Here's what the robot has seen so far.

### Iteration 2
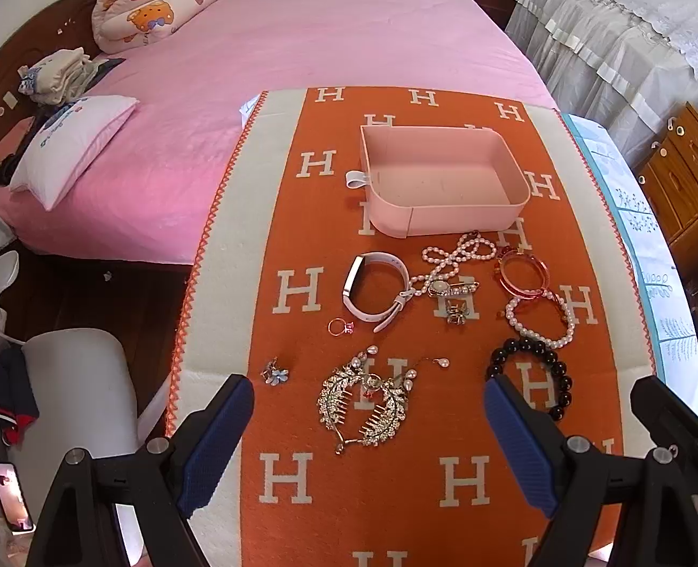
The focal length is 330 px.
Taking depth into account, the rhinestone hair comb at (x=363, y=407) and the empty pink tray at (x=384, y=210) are 17.8 cm apart.
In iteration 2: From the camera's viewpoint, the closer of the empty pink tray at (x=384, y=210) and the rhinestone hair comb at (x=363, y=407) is the rhinestone hair comb.

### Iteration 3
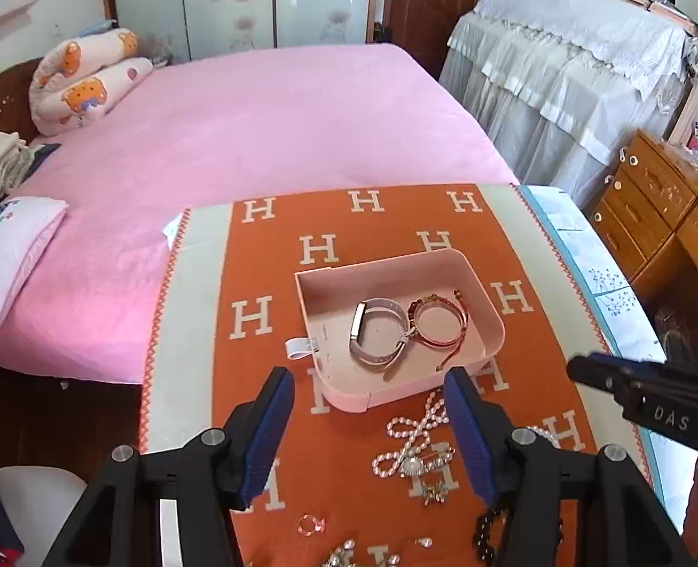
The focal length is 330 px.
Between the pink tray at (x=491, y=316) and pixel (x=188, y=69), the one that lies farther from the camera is pixel (x=188, y=69).
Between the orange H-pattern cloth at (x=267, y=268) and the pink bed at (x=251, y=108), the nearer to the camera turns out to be the orange H-pattern cloth.
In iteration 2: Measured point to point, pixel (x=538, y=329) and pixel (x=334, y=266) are 21.2 cm apart.
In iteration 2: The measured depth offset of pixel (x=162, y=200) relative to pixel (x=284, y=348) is 31.0 cm.
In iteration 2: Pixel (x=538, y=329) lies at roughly 28.1 cm from the camera.
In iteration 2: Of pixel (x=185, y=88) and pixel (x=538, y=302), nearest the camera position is pixel (x=538, y=302).
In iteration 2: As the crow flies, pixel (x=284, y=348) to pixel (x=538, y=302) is 25.1 cm.
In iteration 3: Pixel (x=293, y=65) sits 123.3 cm from the camera.
